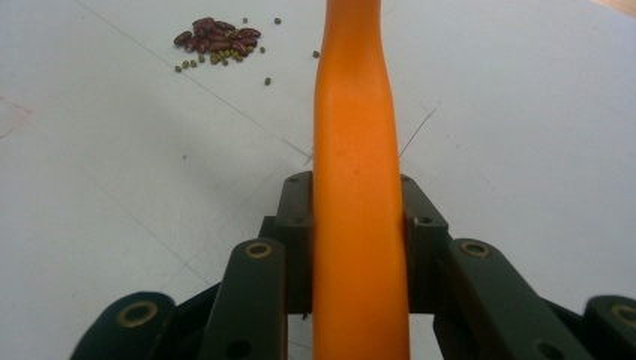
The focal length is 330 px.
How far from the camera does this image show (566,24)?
28.2 centimetres

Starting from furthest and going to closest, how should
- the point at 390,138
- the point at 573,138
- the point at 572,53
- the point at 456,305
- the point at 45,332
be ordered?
the point at 572,53
the point at 573,138
the point at 45,332
the point at 390,138
the point at 456,305

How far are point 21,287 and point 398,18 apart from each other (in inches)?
12.19

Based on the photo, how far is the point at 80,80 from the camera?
224 mm

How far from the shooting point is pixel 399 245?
0.08 meters

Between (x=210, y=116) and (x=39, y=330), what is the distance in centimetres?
14.4

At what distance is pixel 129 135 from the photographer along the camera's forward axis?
8.09 inches

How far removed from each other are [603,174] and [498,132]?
71mm

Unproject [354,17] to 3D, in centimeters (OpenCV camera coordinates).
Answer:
(1.3, -5.5, 10.8)

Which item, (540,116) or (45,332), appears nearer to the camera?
(45,332)

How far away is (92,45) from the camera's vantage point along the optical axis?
0.24 metres

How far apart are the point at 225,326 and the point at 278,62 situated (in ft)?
0.72

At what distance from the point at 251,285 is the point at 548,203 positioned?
210mm

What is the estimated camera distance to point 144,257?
0.17 metres

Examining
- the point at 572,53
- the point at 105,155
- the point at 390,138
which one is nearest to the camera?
the point at 390,138

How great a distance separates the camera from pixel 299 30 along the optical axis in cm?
25.9

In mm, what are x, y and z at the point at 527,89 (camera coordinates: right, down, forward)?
(159, -69, 244)

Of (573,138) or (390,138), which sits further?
(573,138)

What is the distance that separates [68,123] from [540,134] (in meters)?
0.32

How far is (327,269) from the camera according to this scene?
7.9 cm

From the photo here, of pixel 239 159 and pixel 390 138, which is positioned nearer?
pixel 390 138

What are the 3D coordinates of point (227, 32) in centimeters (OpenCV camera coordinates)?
(-6.8, -11.4, 24.8)

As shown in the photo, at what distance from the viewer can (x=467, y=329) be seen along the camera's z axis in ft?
0.21
